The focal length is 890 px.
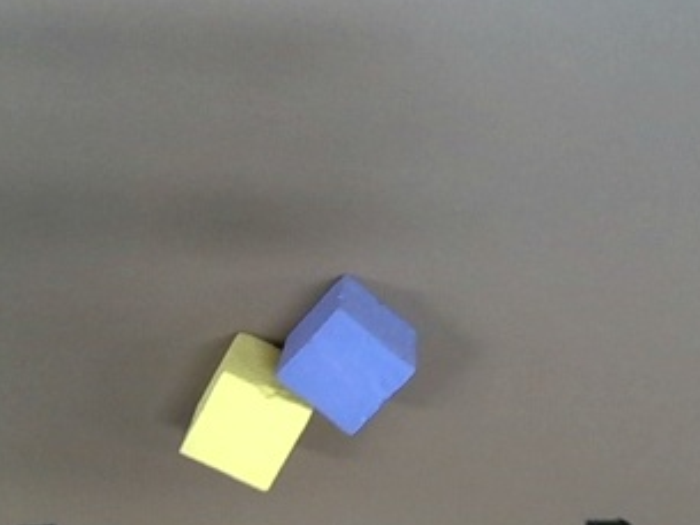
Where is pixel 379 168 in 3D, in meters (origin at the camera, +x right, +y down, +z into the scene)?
(0.018, -0.057, 0.537)

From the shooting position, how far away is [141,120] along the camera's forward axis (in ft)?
1.762

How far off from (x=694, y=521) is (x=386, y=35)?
15.20 inches

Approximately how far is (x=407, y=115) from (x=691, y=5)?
17.5cm

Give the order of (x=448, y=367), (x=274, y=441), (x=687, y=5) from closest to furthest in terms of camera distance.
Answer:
(x=687, y=5), (x=274, y=441), (x=448, y=367)

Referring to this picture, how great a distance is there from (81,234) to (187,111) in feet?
0.349

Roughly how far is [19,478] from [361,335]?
28.2 cm

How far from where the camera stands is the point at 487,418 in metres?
0.588

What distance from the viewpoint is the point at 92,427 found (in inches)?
24.00

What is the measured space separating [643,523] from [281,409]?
0.880 feet

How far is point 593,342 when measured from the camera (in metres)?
0.565

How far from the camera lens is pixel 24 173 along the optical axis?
553 mm

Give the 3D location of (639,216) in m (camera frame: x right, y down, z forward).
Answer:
(0.177, -0.028, 0.536)

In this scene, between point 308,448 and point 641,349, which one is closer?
point 641,349

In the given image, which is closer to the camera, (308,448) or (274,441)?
(274,441)

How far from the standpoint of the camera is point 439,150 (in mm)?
531

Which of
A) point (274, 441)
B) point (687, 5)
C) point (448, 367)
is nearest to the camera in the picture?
point (687, 5)

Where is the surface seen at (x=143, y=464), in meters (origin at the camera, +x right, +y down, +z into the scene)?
(-0.140, 0.137, 0.617)

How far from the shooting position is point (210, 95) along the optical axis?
0.529 m

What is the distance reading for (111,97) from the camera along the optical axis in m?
0.533

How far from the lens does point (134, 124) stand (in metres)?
0.538

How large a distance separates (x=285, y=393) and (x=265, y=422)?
0.069ft
